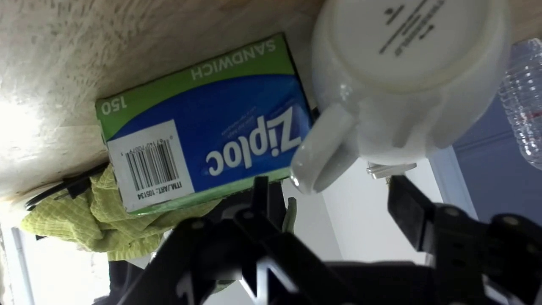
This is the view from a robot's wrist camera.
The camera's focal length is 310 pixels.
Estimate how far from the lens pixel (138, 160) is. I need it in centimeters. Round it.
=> Approx. 18 centimeters
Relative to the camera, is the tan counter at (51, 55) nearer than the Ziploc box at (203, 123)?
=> Yes
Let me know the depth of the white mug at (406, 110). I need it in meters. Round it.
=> Approx. 0.13 meters
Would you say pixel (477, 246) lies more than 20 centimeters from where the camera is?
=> No
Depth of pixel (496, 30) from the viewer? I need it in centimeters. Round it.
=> Approx. 12 centimeters
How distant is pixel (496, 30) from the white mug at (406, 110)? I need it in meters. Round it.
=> Approx. 0.04 meters
